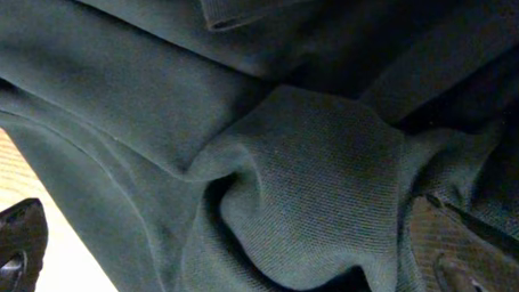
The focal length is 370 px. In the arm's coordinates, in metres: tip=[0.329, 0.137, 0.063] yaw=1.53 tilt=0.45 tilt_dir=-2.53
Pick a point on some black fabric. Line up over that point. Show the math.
Black fabric: pixel (234, 149)
Where the gripper would land: (252, 185)
Error right in the picture ≈ -0.007 m
Error up in the picture ≈ 0.012 m
Picture right, in the arm's axes = (cos(yaw), sin(yaw)) = (cos(1.53), sin(1.53)) = (0.041, 0.999)
Picture up, in the arm's axes = (-sin(yaw), cos(yaw)) = (-0.999, 0.041)
Move = error right · picture right + error up · picture up = -0.007 · (0.041, 0.999) + 0.012 · (-0.999, 0.041) = (-0.012, -0.007) m
Goal = tip + move = (0.329, 0.137) + (-0.012, -0.007) = (0.317, 0.130) m
Length of the move = √((-0.012)² + (-0.007)²) = 0.014 m
Already lined up (within 0.02 m)? 0.014 < 0.02, so yes
